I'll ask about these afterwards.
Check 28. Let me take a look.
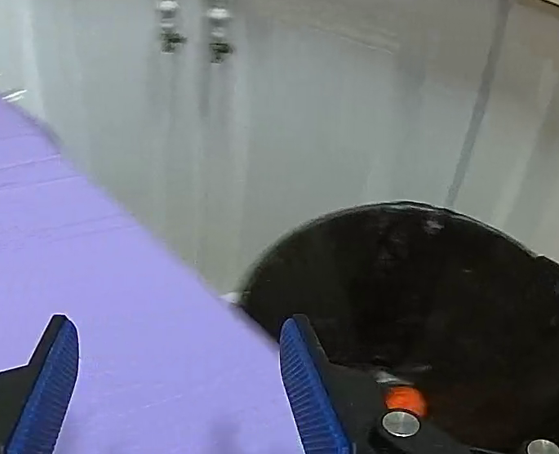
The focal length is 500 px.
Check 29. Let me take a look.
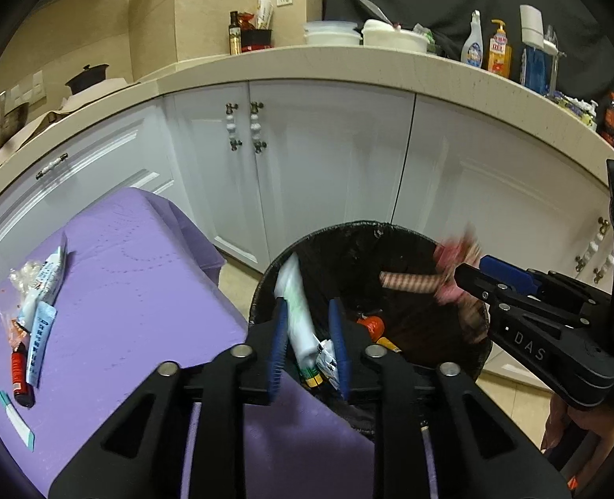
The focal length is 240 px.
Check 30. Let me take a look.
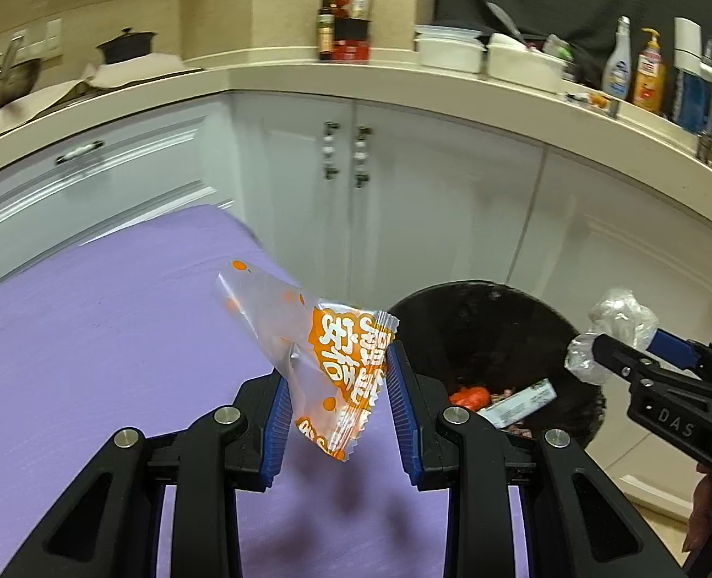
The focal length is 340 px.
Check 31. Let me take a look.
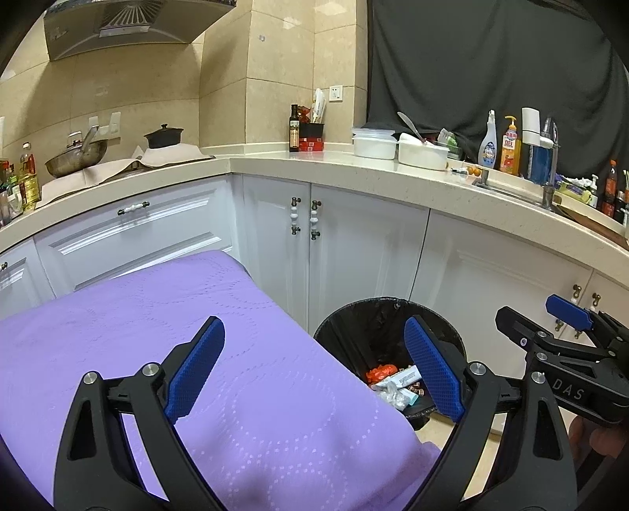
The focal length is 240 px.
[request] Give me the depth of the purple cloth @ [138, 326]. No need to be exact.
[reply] 279 millimetres
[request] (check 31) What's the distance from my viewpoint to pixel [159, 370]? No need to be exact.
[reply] 65 millimetres
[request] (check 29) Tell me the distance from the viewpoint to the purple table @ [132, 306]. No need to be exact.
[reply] 154 millimetres
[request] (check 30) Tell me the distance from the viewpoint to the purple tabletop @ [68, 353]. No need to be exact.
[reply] 212 millimetres
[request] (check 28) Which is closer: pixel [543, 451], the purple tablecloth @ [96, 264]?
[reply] pixel [543, 451]
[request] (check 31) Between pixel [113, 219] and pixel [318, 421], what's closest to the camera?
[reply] pixel [318, 421]
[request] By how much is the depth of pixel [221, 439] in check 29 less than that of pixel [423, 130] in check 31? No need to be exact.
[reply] 831 millimetres
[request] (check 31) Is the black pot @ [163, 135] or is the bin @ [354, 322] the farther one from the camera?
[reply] the black pot
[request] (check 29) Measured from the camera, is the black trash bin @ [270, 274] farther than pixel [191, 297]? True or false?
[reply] true
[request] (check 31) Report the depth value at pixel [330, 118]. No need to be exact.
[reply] 1134 millimetres
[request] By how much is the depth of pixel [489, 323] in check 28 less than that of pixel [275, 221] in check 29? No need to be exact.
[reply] 235 millimetres
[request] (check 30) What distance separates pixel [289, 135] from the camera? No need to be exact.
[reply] 685 millimetres
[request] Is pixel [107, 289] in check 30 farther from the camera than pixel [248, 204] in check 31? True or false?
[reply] false
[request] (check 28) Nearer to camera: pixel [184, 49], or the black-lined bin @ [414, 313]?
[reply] the black-lined bin @ [414, 313]
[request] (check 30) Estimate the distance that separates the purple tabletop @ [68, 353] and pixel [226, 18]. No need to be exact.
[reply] 1040 millimetres
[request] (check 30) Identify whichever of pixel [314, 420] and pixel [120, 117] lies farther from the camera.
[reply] pixel [120, 117]
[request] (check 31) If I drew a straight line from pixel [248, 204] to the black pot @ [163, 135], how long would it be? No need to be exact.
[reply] 518 millimetres
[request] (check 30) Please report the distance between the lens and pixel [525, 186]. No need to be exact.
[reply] 440 millimetres
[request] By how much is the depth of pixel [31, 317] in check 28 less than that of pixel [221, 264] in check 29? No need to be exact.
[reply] 389 millimetres
